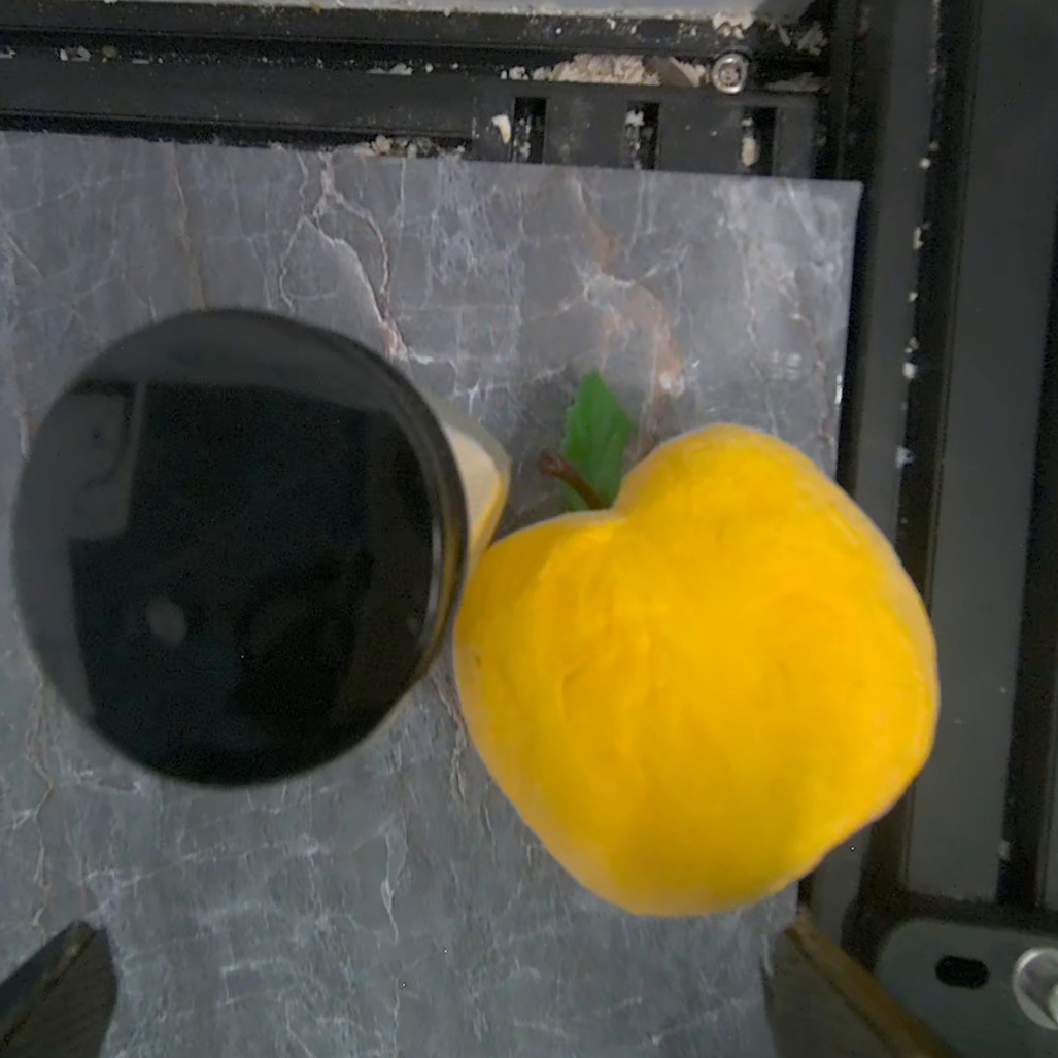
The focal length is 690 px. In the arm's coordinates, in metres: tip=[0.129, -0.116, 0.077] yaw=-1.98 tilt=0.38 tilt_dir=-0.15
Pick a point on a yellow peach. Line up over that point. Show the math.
Yellow peach: pixel (693, 671)
Going straight down, the gripper lands at: (497, 668)
Error right in the image: about 0.030 m
Error up in the image: about 0.025 m
Image right, in the arm's axes = (cos(yaw), sin(yaw)) = (cos(-1.98), sin(-1.98)) = (-0.398, -0.917)
Image up, in the arm's axes = (-sin(yaw), cos(yaw)) = (0.917, -0.398)
Move = error right * image right + error up * image up = 0.030 * (-0.398, -0.917) + 0.025 * (0.917, -0.398) = (0.011, -0.037) m
Target = tip + move = (0.129, -0.116) + (0.011, -0.037) = (0.140, -0.153) m
Length of the move = sqrt(0.011^2 + (-0.037)^2) = 0.039 m
Already lined up (within 0.02 m)? 0.039 >= 0.02, so no
